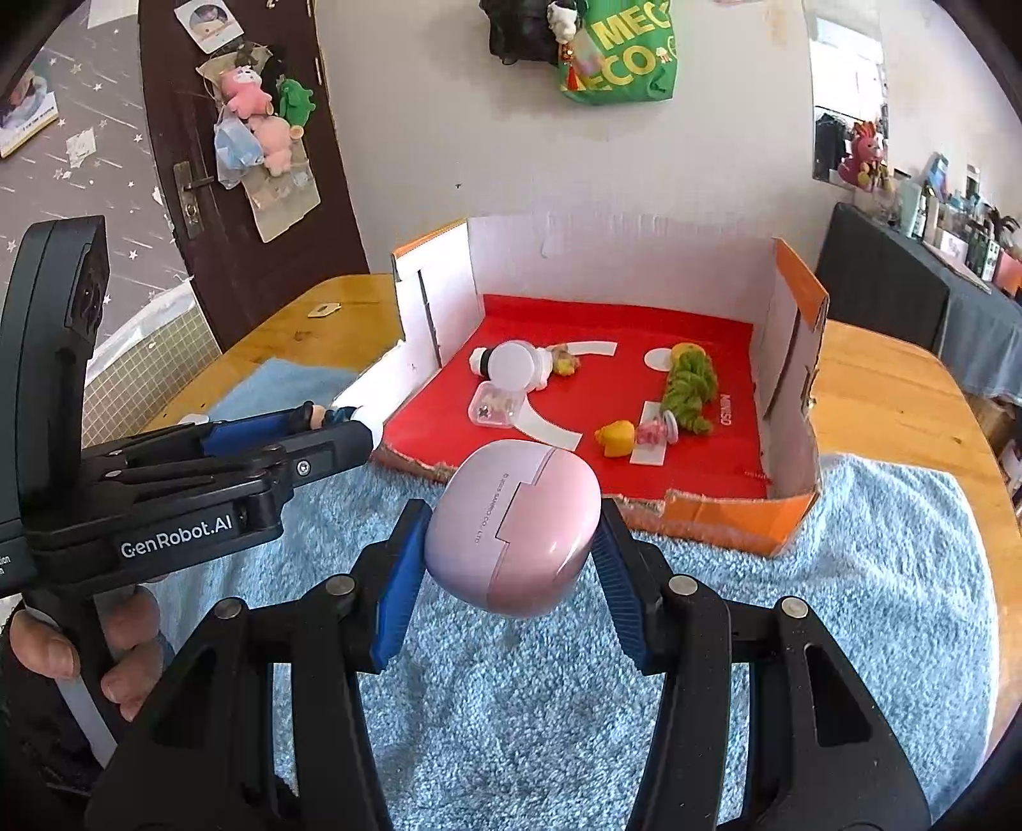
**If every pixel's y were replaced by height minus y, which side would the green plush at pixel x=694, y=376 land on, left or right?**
right

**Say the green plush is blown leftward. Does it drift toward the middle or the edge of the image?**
the middle

